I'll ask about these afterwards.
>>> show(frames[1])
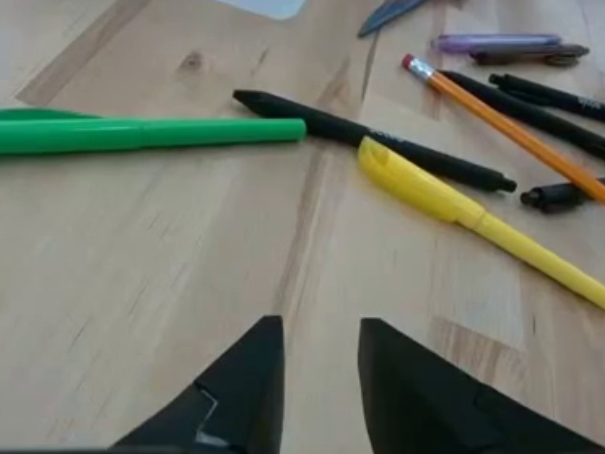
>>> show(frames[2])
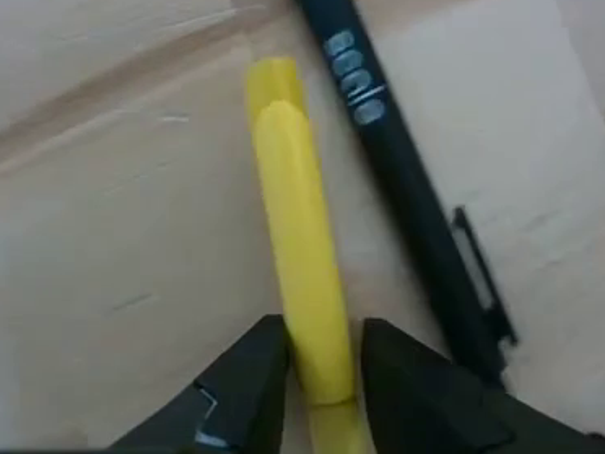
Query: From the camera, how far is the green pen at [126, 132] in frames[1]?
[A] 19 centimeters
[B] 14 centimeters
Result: A
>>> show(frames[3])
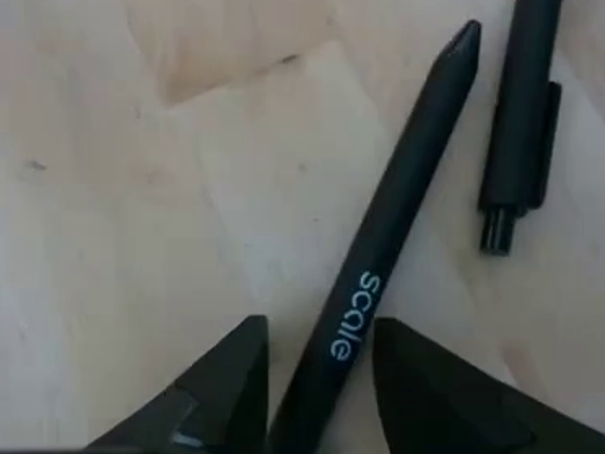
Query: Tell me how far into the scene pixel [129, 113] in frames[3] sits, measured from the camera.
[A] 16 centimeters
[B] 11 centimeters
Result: B
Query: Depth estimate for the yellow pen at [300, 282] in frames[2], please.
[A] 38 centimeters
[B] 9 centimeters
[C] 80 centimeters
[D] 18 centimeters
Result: B
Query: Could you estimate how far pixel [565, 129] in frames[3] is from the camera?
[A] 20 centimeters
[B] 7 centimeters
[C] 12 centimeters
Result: C
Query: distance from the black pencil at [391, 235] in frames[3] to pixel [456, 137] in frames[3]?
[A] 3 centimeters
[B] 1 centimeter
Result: A
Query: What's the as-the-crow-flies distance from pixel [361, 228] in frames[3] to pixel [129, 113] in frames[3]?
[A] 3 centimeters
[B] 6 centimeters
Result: B
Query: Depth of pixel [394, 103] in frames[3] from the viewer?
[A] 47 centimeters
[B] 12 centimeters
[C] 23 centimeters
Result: B
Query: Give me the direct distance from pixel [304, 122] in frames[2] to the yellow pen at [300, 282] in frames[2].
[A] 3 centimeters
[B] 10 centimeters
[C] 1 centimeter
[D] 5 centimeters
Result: A
